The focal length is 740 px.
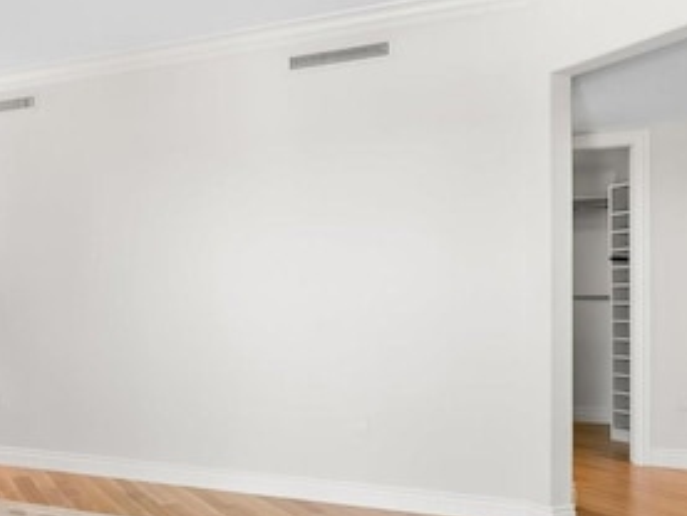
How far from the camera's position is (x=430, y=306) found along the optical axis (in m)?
4.49

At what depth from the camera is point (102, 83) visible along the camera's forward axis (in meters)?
5.04

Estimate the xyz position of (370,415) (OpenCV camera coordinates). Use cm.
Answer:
(14, 95, 452)

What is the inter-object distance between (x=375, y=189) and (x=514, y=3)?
1.21m

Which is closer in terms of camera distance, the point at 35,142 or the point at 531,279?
the point at 531,279

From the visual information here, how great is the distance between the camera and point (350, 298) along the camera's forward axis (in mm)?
4577

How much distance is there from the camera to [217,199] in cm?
483

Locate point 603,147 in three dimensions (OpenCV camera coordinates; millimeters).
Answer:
(2095, -906, 7006)

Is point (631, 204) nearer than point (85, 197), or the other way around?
point (85, 197)

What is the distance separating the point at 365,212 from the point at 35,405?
274cm

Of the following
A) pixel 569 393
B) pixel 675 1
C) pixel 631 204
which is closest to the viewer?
pixel 675 1

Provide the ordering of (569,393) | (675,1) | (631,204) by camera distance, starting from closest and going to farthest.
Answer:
(675,1), (569,393), (631,204)

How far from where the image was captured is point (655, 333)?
669cm

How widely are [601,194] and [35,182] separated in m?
5.83

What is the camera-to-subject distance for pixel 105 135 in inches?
198

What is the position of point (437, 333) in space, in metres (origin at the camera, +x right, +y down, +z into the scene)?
(0.50, 0.44, 4.46)

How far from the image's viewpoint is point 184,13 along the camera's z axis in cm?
436

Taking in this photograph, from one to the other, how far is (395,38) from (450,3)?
1.11 feet

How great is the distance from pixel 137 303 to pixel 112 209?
0.69 metres

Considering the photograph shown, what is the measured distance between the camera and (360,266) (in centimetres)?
458

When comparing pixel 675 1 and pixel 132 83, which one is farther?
pixel 132 83

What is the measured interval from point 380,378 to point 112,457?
76.8 inches

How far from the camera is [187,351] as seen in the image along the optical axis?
4812mm
